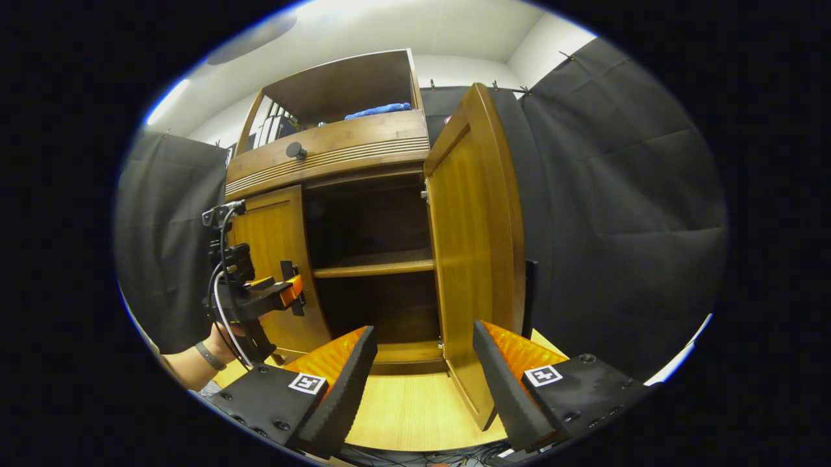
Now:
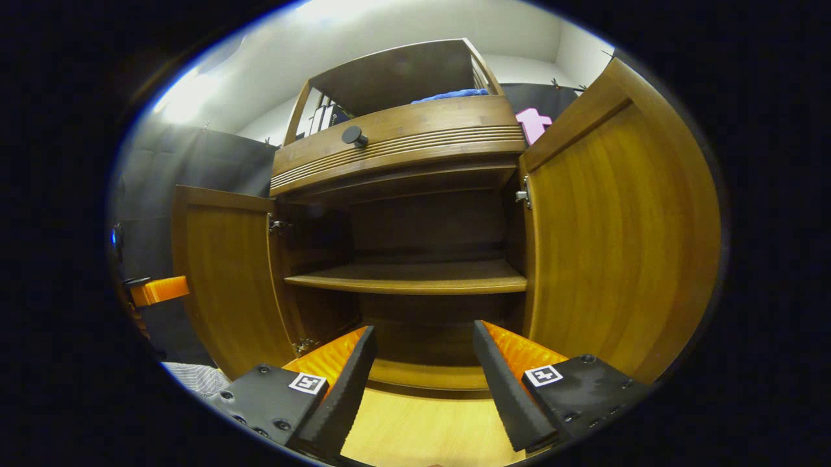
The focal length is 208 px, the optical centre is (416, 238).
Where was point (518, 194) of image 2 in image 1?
[421, 193]
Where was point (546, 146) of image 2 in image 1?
[434, 156]
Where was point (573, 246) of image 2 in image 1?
[450, 231]
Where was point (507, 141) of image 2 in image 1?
[415, 151]
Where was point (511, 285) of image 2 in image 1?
[424, 265]
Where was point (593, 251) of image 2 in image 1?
[457, 233]
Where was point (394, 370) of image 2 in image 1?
hidden
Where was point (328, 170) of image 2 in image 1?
[275, 179]
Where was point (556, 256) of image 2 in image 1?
[444, 240]
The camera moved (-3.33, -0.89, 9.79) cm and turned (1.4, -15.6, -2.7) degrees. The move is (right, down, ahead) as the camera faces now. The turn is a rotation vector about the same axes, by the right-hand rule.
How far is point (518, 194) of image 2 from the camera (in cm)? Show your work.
In image 1: (421, 193)
Lens distortion: too large to triangulate
Estimated depth ≈ 28.7 cm
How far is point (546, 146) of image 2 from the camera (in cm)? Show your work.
In image 1: (434, 156)
Lens distortion: too large to triangulate
Estimated depth ≈ 17.5 cm
